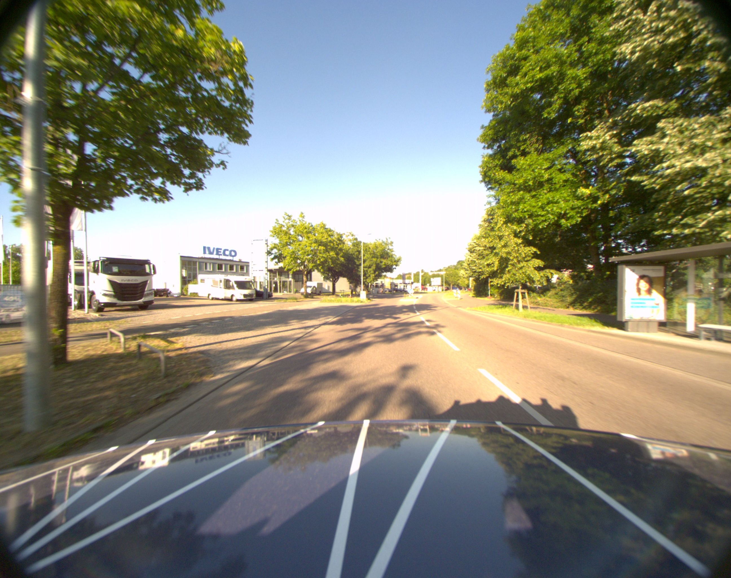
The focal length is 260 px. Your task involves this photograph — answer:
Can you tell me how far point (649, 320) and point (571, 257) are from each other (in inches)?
794

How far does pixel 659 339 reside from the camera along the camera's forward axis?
8072mm

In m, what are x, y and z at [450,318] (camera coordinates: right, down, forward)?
(4.65, 1.48, 14.30)

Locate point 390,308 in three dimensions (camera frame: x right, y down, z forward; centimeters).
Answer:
(187, 134, 2068)

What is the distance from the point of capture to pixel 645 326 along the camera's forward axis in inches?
326

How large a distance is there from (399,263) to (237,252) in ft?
116

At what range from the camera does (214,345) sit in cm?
746

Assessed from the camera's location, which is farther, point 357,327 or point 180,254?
point 180,254

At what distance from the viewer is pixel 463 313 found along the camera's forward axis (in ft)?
58.2

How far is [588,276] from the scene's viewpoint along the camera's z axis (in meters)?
19.2

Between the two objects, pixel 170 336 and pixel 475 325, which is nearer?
pixel 170 336

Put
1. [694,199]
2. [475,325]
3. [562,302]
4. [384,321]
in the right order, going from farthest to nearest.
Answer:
1. [562,302]
2. [384,321]
3. [475,325]
4. [694,199]

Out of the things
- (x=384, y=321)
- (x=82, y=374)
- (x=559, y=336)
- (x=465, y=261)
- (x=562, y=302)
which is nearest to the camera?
(x=82, y=374)

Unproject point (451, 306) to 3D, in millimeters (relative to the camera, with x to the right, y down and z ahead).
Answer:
(7898, 1388, 23914)

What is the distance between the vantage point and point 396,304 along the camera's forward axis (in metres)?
26.7

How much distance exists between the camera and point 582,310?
15.7 m

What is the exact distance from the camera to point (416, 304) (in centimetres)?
2657

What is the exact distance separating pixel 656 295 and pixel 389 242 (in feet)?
183

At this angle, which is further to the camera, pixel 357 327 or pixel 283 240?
pixel 283 240

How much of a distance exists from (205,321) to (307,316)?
203 inches

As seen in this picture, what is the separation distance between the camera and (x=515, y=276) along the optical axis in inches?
583

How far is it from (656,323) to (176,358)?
14.0m

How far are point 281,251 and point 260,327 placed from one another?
27878 mm
